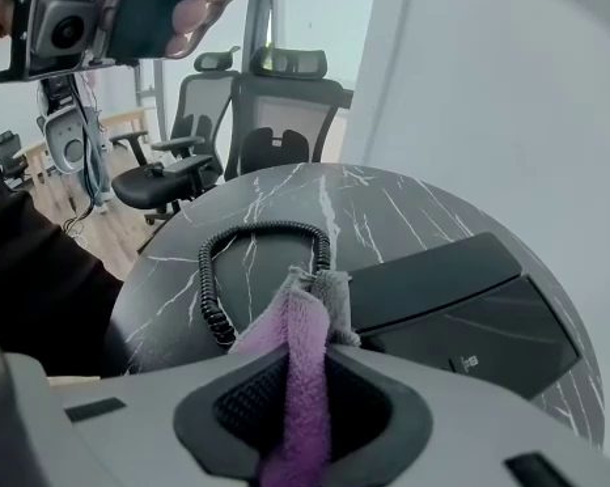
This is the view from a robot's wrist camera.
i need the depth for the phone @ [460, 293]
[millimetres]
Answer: Roughly 107 millimeters from the viewpoint.
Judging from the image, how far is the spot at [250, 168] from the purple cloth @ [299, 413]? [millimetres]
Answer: Somewhere around 994 millimeters.
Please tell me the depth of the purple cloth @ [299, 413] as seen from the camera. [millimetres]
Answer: About 83 millimeters.
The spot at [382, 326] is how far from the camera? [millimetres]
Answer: Somewhere near 113 millimeters.
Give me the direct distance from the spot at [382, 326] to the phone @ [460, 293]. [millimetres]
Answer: That's roughly 57 millimeters.
